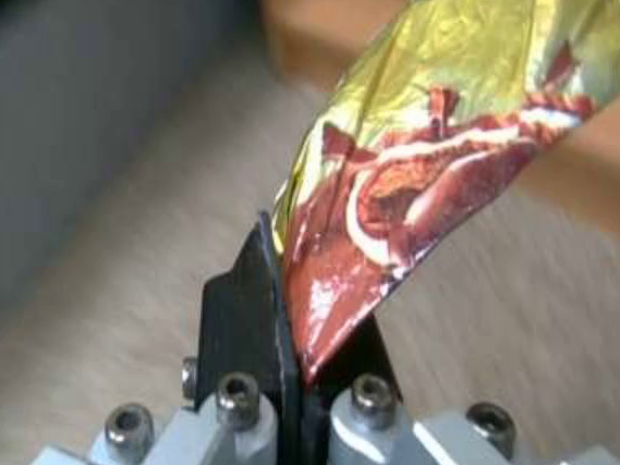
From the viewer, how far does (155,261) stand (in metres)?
0.503

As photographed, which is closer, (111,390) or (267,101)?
(111,390)

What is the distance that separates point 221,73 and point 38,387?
31.1cm

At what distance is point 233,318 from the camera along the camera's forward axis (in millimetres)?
114

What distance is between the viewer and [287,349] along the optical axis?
106 millimetres

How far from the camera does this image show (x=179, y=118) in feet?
1.828

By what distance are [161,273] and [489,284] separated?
11.22 inches

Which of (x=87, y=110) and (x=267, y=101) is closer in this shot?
(x=87, y=110)

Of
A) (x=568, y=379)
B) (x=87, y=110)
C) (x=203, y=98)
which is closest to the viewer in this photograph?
(x=568, y=379)

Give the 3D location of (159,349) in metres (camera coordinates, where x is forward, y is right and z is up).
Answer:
(0.451, -0.132, -0.077)

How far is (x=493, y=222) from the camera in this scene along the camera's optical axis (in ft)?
1.497

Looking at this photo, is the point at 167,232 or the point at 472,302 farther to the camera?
the point at 167,232

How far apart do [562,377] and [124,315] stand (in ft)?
1.161

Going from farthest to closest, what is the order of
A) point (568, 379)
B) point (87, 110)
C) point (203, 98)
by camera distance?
point (203, 98), point (87, 110), point (568, 379)

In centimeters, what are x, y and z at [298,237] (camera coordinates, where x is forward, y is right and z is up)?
(11.7, -0.3, -0.1)

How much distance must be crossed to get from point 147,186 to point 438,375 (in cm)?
32.1

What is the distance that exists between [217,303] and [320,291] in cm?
2.5

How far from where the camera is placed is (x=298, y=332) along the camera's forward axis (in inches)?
4.26

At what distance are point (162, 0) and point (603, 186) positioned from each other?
38.1 centimetres

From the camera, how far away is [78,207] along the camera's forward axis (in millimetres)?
490

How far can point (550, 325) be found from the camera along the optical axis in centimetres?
39.6

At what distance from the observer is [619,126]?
39.8 centimetres

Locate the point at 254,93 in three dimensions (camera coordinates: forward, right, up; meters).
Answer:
(0.599, -0.063, 0.116)
